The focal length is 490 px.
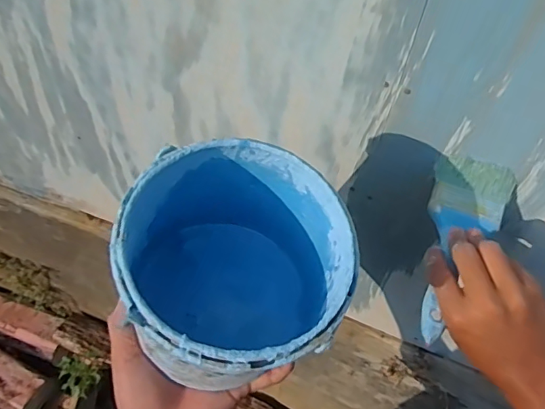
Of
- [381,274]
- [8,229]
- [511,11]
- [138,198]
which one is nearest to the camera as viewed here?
[138,198]

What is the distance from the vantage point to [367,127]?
20.16 inches

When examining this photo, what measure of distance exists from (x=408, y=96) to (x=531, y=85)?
0.10 metres

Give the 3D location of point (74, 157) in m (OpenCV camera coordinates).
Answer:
(-0.320, -0.075, 0.811)

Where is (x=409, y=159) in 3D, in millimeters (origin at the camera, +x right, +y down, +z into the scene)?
(147, -48, 526)

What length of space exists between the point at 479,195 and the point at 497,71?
12.8 centimetres

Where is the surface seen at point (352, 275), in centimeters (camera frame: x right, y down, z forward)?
(5.2, 4.6, 31.8)

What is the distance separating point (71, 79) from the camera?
0.65m

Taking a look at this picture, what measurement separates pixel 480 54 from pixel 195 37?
0.28 metres

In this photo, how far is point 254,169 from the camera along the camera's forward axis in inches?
14.81

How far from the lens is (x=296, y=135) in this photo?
1.851ft

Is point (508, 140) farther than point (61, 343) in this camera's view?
No

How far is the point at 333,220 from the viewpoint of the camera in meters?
0.35

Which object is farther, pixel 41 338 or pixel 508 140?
pixel 41 338

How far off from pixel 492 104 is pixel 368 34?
12.8 centimetres

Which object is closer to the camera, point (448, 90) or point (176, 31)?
point (448, 90)

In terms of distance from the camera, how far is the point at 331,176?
583 mm

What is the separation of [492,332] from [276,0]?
1.107ft

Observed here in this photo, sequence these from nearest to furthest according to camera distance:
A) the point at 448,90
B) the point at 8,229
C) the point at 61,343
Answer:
the point at 448,90 < the point at 8,229 < the point at 61,343

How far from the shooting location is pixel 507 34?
1.263 ft

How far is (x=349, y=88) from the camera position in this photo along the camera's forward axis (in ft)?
1.59

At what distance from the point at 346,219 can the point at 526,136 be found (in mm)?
226

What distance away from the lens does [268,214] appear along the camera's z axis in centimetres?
45.7
